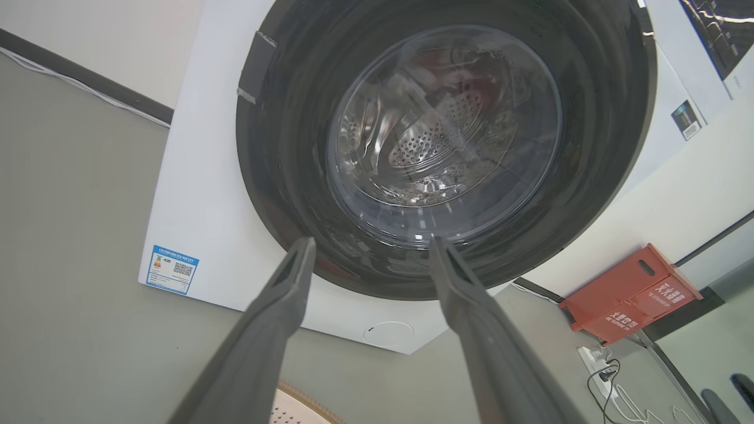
For a narrow frame that holds only half the photo, right or left, which half should go in so the white power strip at (595,364) is excluded?
Left.
Which side of the frame, right or left, holds the dark baseboard at (153,109)?
Left.
